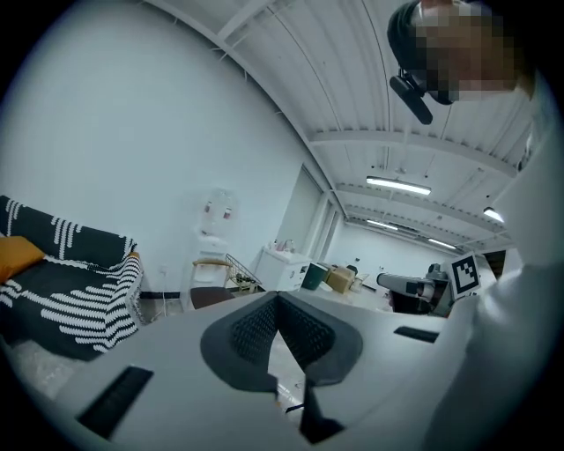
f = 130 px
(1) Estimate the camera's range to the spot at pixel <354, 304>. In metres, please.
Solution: Estimated at 2.88 metres.
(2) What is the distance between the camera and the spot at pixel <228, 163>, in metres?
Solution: The spot at pixel <228, 163> sits about 1.32 metres away.
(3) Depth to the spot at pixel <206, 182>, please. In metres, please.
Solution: The depth is 1.20 metres.
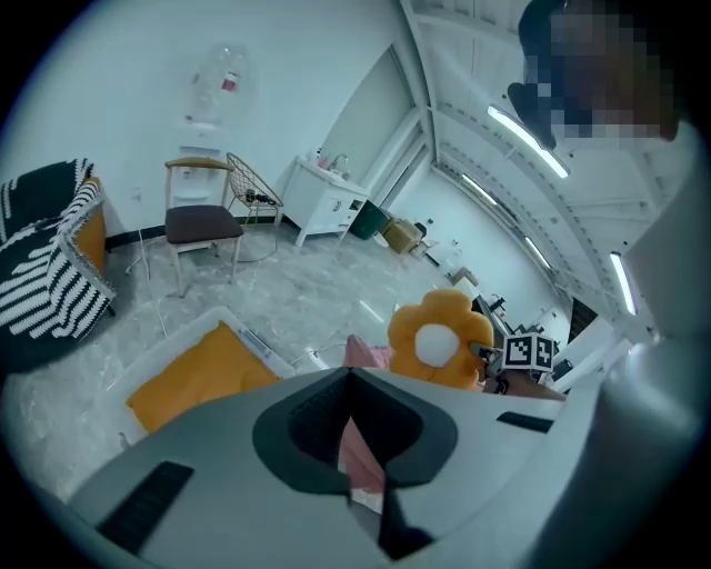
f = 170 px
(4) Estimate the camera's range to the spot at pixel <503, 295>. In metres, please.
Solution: Estimated at 4.41 metres.
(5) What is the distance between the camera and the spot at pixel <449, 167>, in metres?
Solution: The spot at pixel <449, 167> sits about 4.25 metres away.
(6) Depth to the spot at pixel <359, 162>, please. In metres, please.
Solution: The depth is 2.45 metres.
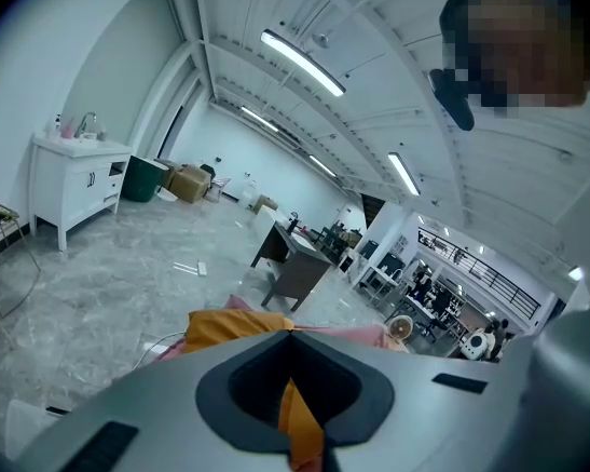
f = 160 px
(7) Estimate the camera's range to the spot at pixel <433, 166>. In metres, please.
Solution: Estimated at 2.24 metres.
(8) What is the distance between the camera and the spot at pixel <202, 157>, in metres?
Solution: The spot at pixel <202, 157> sits about 4.52 metres away.
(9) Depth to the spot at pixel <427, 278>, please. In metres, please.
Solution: The depth is 3.91 metres.
